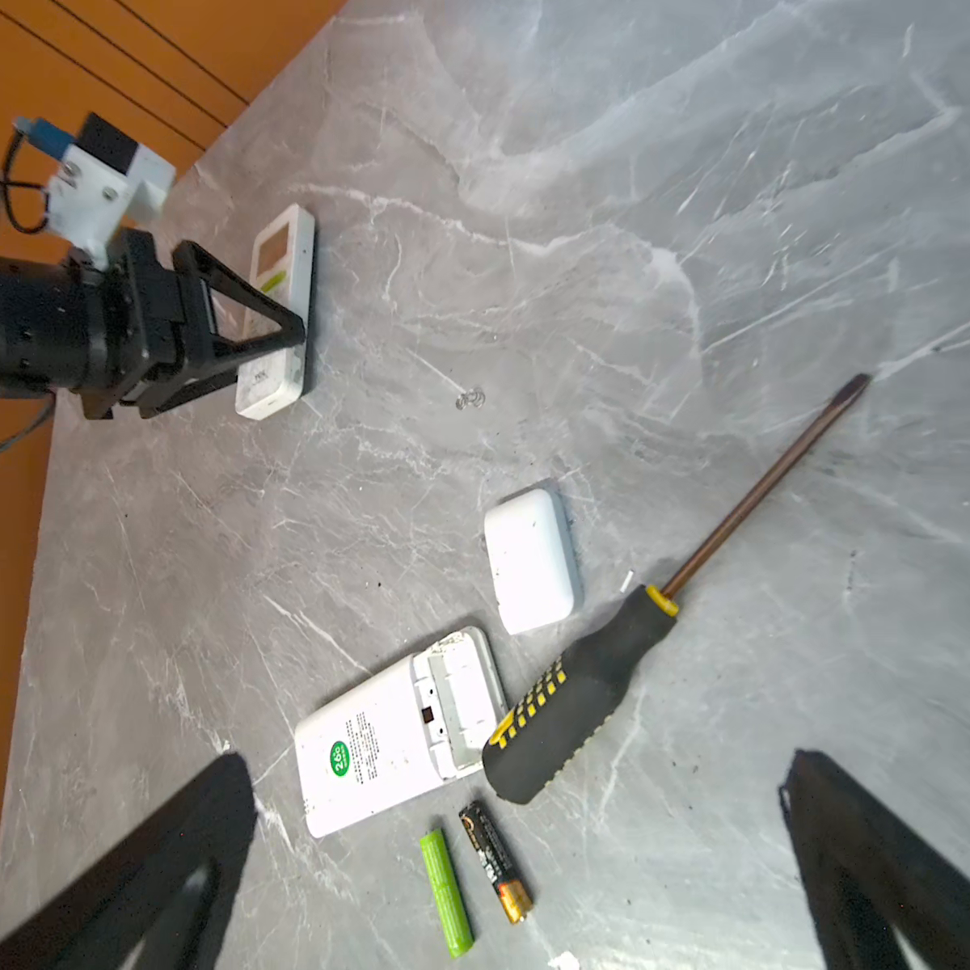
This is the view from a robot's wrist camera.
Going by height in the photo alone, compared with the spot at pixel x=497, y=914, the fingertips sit higher.
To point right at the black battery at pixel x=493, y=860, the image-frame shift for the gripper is down.
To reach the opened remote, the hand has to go left.
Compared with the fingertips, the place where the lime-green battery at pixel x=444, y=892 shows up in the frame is lower.
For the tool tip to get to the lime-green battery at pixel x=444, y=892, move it 2.9 centimetres left, 16.6 centimetres down and 7.0 centimetres forward.
